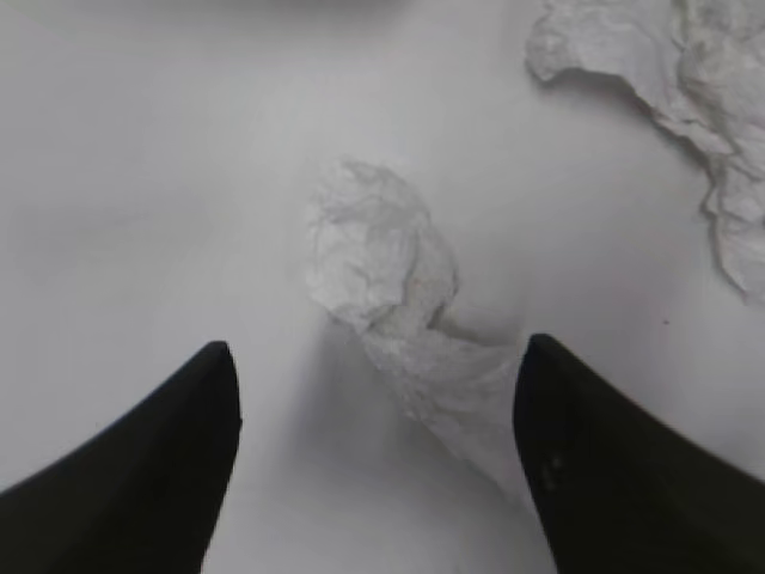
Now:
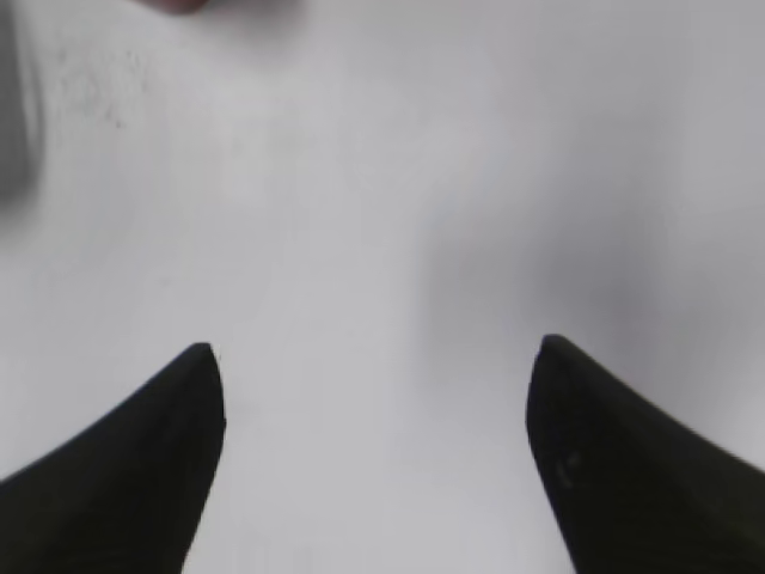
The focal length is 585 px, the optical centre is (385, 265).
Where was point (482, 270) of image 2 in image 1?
out of view
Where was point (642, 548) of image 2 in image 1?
on the gripper
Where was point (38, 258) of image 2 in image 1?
[393, 54]
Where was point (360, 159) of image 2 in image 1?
out of view
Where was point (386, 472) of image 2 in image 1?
out of view
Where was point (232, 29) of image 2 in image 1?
out of view
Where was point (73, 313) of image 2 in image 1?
[400, 171]
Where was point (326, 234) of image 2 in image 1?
out of view
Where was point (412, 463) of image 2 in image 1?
out of view
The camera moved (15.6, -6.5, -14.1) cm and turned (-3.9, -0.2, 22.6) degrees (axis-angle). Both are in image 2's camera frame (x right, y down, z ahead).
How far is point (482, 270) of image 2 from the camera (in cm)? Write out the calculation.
Match in image 1: out of view, so can't triangulate
Depth by eye ≈ 30.8 cm
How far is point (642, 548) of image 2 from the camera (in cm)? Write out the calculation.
Match in image 1: it moves with the camera, so can't triangulate
Depth by eye ≈ 7.7 cm
